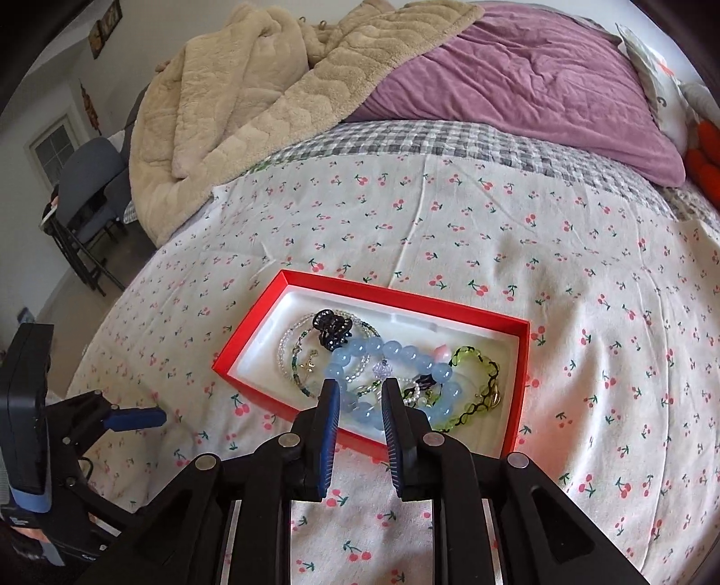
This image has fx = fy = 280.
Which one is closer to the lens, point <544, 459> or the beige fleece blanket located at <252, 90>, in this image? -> Point <544, 459>, by the look of it.
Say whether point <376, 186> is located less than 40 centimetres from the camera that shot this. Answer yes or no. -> yes
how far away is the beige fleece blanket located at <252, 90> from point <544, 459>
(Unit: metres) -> It's about 0.900 metres.
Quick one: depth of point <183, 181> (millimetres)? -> The camera is 496 millimetres from point <183, 181>.
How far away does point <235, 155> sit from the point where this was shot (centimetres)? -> 45.2 centimetres.
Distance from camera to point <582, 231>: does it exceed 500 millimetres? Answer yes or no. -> no
